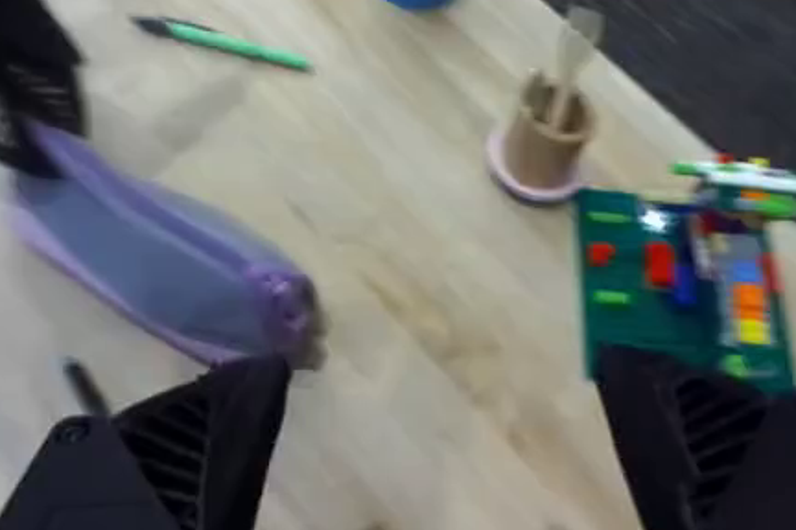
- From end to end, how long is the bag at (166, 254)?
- 222 mm
